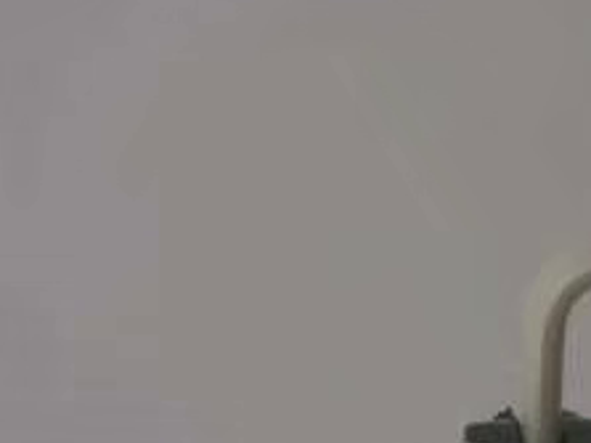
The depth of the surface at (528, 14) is 46 centimeters.
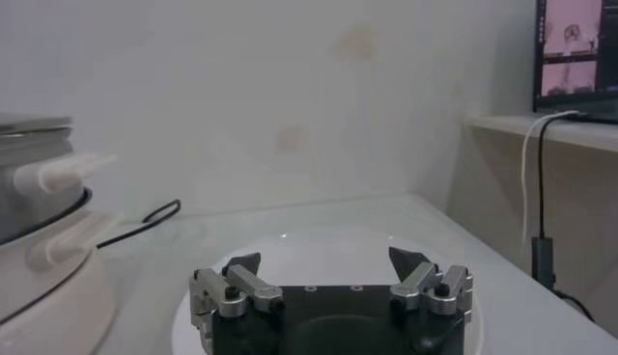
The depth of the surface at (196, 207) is 67 centimeters.
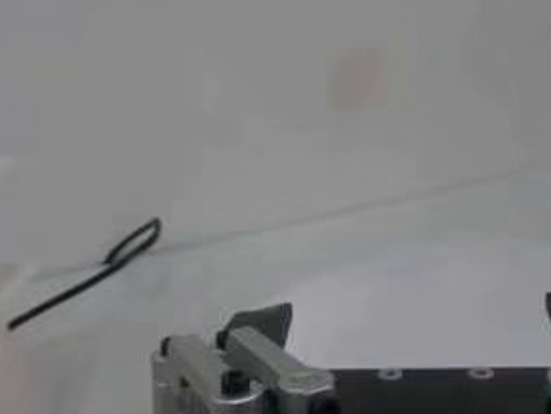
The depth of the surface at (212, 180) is 71 centimeters.
